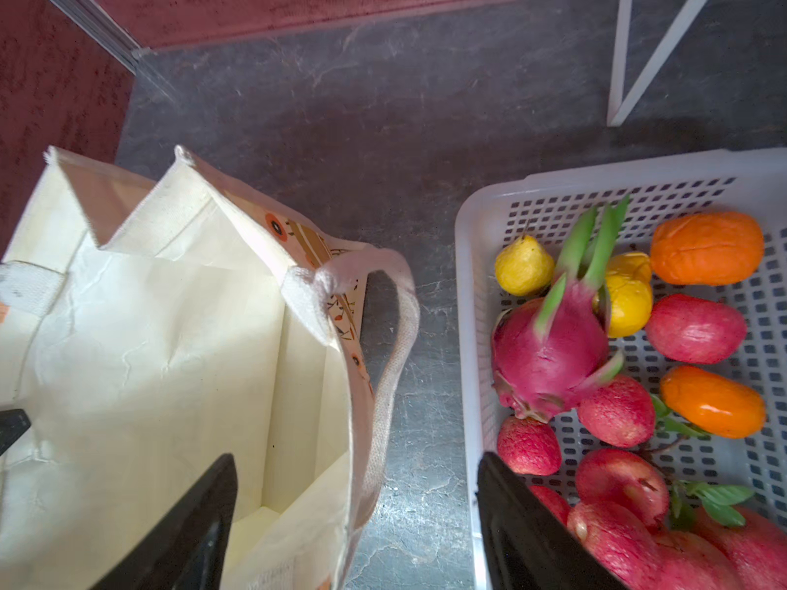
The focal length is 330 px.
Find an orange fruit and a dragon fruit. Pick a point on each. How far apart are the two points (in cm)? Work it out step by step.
Orange fruit: at (707, 249), depth: about 26.7 cm
Dragon fruit: at (553, 365), depth: about 27.0 cm
Offset across the image: about 15.1 cm
Depth offset = 27.0 - 26.7 = 0.3 cm
Total distance = sqrt(offset across the image^2 + depth offset^2) = sqrt(15.1^2 + 0.3^2) = 15.1 cm
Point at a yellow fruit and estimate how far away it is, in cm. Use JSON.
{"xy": [523, 261], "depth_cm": 32.1}
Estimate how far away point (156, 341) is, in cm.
30.2
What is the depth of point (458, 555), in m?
0.350
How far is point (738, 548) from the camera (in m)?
0.248
